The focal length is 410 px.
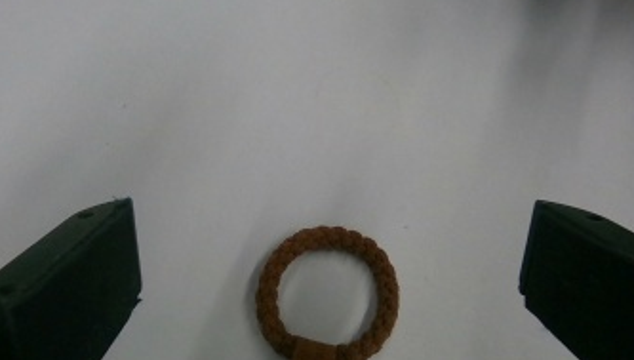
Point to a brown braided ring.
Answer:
[328, 300]

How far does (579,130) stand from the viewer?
21.6 cm

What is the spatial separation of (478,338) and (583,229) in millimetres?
102

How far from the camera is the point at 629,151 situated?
0.218m

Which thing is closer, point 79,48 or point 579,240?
point 579,240

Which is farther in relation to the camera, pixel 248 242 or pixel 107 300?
pixel 248 242

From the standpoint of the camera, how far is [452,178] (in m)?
0.190

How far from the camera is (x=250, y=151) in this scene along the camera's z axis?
174 mm

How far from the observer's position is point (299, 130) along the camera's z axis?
0.599ft

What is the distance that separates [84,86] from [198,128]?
0.051 metres

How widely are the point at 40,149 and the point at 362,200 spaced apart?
0.428ft

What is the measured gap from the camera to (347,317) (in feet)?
0.515

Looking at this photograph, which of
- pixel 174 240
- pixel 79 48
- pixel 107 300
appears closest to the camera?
pixel 107 300

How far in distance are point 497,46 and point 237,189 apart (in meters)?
0.160

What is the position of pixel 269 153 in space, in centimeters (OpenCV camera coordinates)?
(-2.0, -1.1, 17.5)

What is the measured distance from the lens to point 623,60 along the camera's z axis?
0.242 meters

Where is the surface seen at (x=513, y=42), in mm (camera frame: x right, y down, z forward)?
(105, -74, 230)

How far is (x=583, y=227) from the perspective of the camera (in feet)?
0.261
